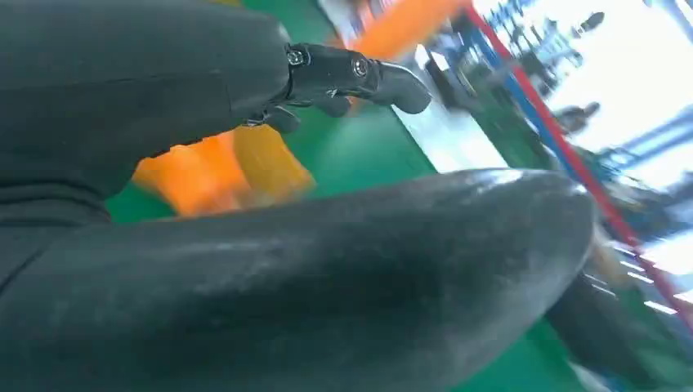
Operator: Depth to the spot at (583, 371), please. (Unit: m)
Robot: about 0.646 m
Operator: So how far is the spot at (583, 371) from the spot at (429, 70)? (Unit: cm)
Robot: about 79.5 cm
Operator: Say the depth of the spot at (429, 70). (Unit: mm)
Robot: about 989 mm
